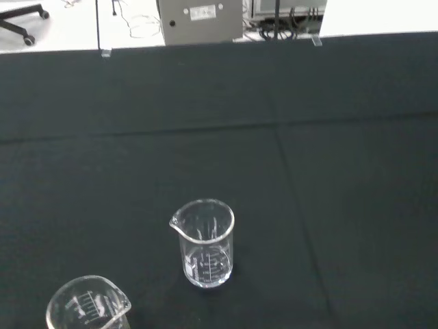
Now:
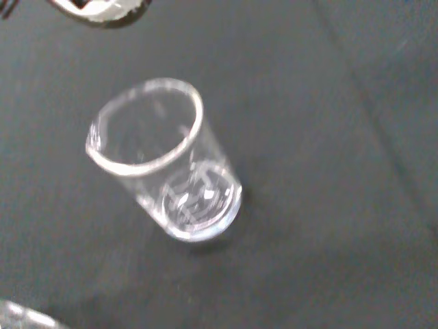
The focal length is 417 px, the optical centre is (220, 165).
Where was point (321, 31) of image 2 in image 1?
[286, 184]
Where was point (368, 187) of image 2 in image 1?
[299, 277]
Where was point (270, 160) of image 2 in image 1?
[250, 251]
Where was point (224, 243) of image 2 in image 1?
[220, 292]
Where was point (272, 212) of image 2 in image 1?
[248, 280]
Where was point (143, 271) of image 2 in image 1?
[172, 299]
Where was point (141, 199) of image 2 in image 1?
[189, 257]
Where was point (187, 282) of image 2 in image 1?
[197, 309]
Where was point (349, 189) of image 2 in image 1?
[290, 276]
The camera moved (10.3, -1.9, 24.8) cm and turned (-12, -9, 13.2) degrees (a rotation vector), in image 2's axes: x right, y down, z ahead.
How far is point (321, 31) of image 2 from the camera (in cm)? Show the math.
Same point in image 1: (286, 184)
Lens distortion: small
Corrected for the turn = (286, 184) rotated by (12, 9, -13.2) degrees = (349, 71)
Shift in y = 71 − 31 = 40 px
Pixels from centre = 71 − 165 = -94 px
Depth = (focal length × move down − pixels from centre × move ahead) / shift = (417 × (-1.9) − (-94) × 24.8) / 40 = (-792.3 − (-2331.2)) / 40 = 1538.9 / 40 = 38.5 cm
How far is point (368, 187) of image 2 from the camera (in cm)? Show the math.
Same point in image 1: (299, 277)
Lens distortion: small
Corrected for the turn = (299, 277) rotated by (12, 9, -13.2) degrees = (380, 162)
Shift in y = 162 − 187 = -25 px
Pixels from centre = 162 − 165 = -3 px
Depth = (focal length × move down − pixels from centre × move ahead) / shift = (417 × (-1.9) − (-3) × 24.8) / (-25) = (-792.3 − (-74.4)) / (-25) = -717.9 / (-25) = 28.7 cm
